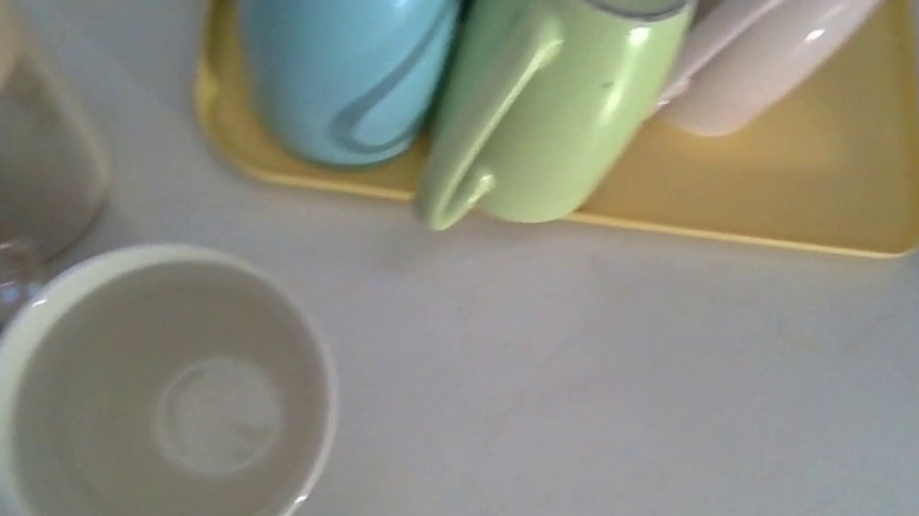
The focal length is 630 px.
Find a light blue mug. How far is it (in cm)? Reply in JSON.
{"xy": [348, 48], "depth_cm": 19.8}
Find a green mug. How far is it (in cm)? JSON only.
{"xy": [557, 98], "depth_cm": 21.2}
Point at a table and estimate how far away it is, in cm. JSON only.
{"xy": [597, 427], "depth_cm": 28.9}
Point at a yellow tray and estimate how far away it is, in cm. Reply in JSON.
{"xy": [789, 188], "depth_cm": 33.6}
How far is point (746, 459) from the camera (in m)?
0.305
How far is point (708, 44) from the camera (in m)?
0.258
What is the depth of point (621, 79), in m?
0.206
